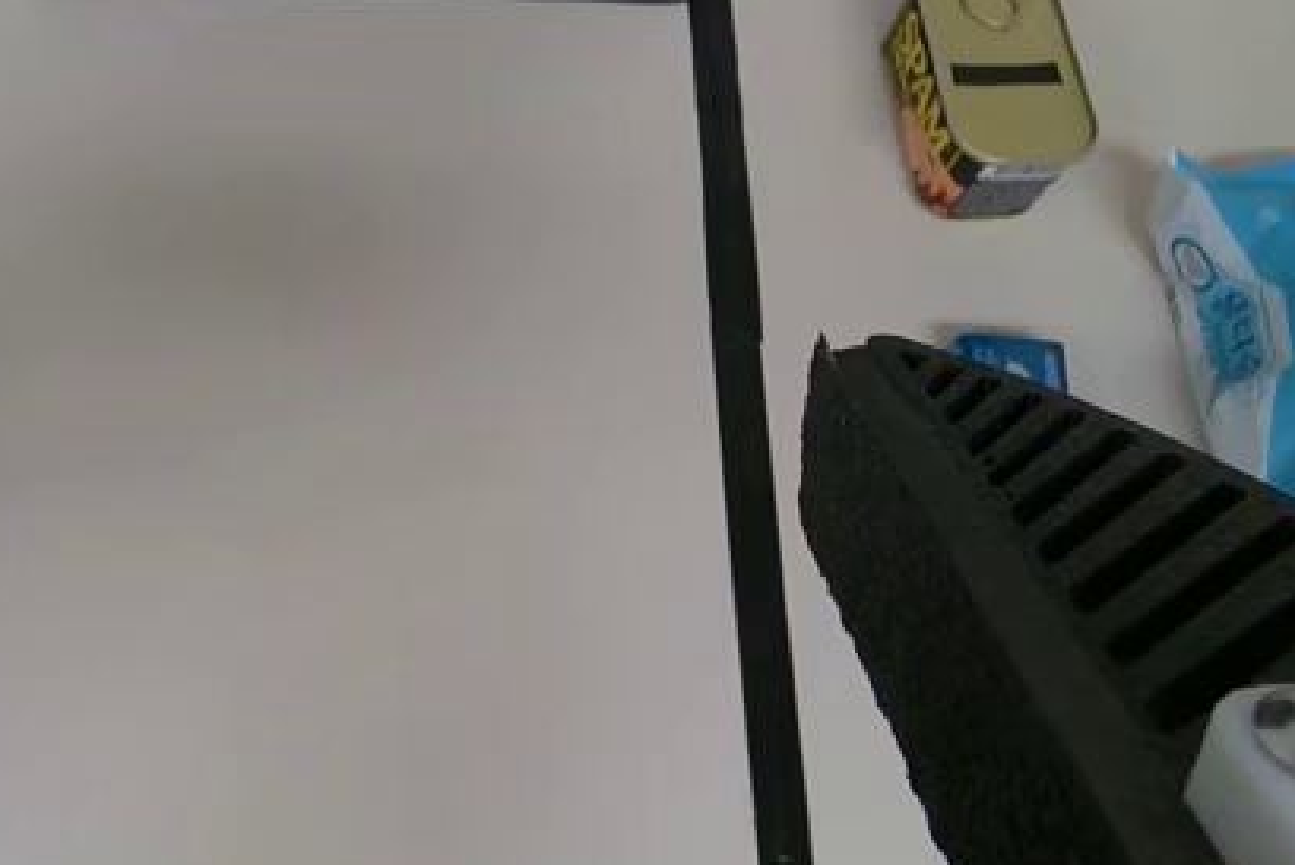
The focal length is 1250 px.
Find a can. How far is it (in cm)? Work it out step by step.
Pixel: (995, 115)
Edge pixels: (898, 105), (1070, 52)
Size in pixels = √((1070 - 898)² + (105 - 52)²) = 180 px
True size ≈ 6.6 cm
Distance = focal length · true size / size in pixels = 1250 · 6.6 / 180 = 45.8 cm
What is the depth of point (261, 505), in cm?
44.0
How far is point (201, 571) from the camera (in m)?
0.430
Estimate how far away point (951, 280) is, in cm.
48.3
